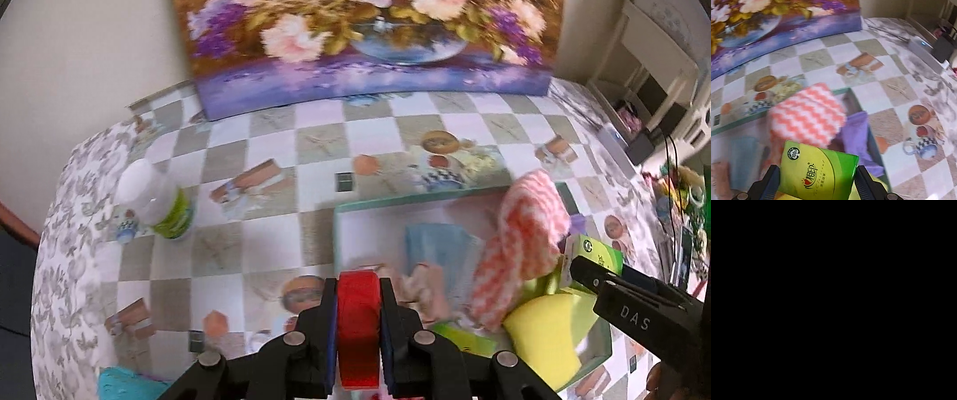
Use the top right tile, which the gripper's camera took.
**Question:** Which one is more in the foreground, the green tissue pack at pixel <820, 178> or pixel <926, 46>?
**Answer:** The green tissue pack at pixel <820, 178>.

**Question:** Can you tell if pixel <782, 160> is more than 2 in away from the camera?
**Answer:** Yes.

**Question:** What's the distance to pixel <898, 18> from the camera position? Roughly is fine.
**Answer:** 47 cm.

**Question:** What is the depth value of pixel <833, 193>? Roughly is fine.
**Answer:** 9 cm.

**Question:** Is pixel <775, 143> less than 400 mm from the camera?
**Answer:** Yes.

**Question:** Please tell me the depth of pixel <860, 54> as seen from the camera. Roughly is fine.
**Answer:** 32 cm.

